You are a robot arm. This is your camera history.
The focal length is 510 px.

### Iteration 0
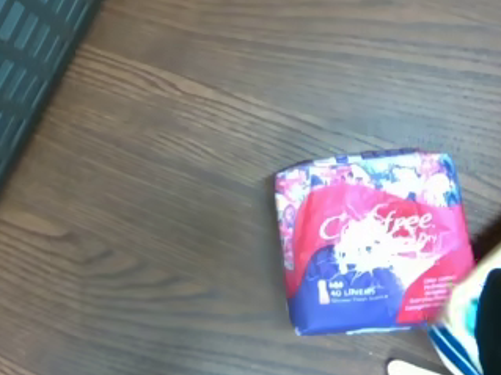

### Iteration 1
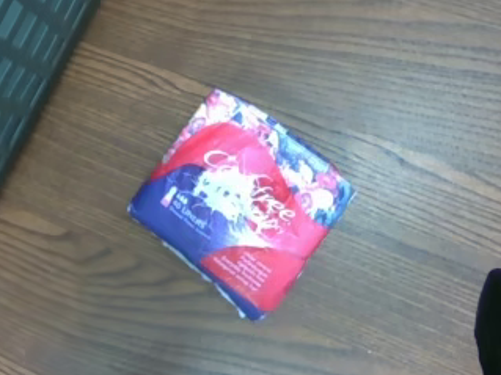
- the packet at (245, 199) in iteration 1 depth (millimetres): 369
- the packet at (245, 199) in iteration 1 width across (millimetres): 131
